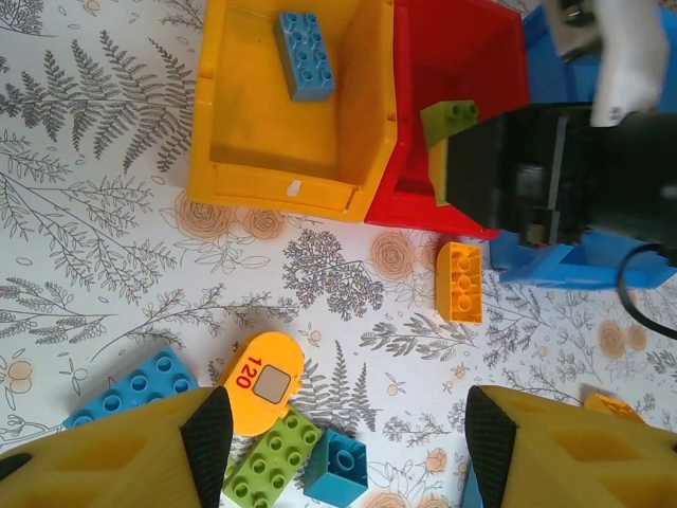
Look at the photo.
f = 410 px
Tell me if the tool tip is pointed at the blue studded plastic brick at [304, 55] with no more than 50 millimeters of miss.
no

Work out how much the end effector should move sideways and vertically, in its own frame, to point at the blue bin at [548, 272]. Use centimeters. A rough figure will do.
right 15 centimeters, down 8 centimeters

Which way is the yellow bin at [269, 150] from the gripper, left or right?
left

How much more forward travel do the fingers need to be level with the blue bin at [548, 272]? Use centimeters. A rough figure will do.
21 centimeters

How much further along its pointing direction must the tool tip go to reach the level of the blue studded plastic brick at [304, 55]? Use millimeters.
275 millimeters

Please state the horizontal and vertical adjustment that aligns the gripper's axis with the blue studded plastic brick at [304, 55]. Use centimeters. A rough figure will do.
left 3 centimeters, up 7 centimeters

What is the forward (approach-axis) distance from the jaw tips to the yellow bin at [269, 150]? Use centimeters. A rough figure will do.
24 centimeters

